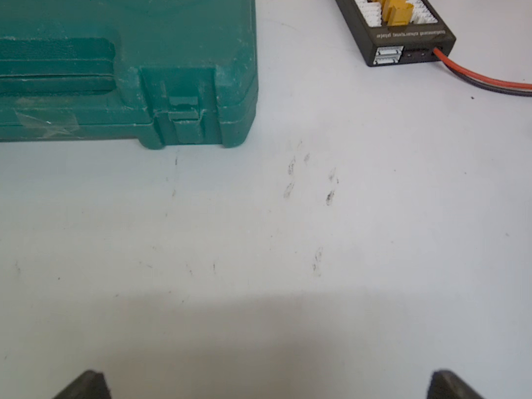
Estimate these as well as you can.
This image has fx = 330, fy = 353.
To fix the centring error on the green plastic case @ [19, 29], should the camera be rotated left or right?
Left
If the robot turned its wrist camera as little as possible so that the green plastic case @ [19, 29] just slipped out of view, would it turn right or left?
Right
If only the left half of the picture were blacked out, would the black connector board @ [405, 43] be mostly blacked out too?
No
